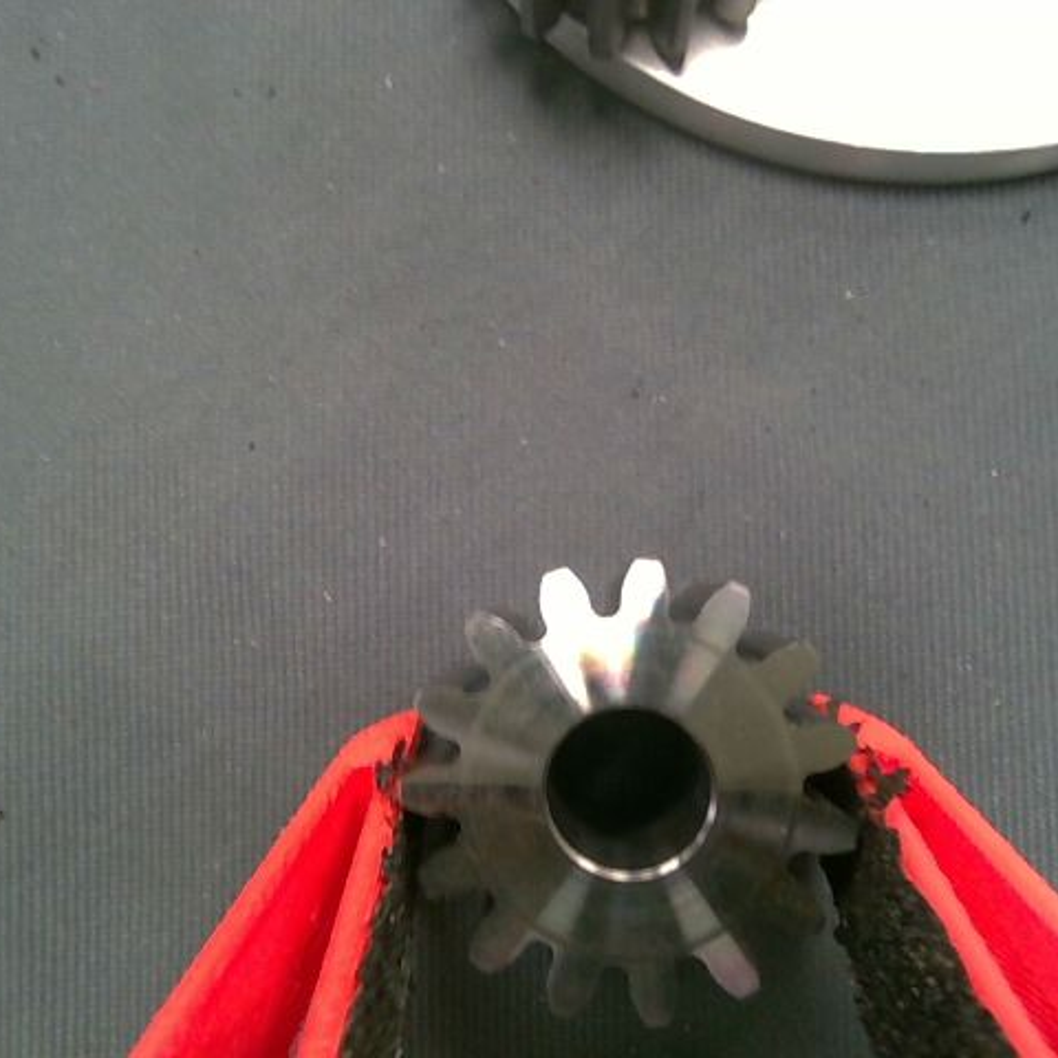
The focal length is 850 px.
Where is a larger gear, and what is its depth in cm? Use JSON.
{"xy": [580, 810], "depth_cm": 8.0}
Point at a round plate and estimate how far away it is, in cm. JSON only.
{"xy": [873, 89], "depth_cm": 9.6}
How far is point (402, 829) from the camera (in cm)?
8.3
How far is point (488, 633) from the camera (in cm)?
7.6
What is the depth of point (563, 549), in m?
0.100
